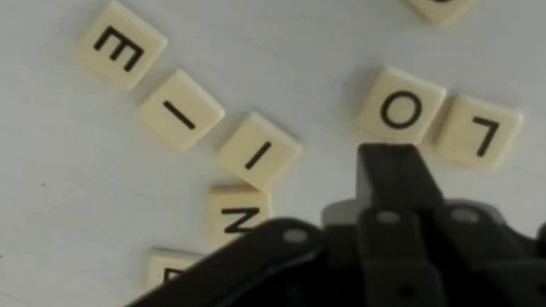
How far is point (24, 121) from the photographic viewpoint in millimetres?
191

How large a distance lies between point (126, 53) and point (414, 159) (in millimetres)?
79

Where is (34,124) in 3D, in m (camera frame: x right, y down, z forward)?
(-0.068, -0.008, 0.191)

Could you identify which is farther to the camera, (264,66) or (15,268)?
(15,268)

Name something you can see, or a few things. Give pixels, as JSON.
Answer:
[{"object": "tile", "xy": [170, 267]}]

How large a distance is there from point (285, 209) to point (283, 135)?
1.06 inches

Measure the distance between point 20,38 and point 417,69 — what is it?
107mm

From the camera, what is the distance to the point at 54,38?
0.581 ft

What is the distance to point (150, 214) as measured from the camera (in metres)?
0.206

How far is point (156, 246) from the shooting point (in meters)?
0.212

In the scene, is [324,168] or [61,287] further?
[61,287]

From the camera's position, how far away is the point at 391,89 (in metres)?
0.179

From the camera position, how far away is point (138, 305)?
10.3 cm

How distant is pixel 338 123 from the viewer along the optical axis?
186 mm

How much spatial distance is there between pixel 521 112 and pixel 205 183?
9.2cm

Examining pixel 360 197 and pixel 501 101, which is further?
pixel 501 101

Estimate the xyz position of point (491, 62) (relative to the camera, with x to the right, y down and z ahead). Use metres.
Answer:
(0.058, -0.024, 0.175)

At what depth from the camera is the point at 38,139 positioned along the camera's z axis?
0.636 ft
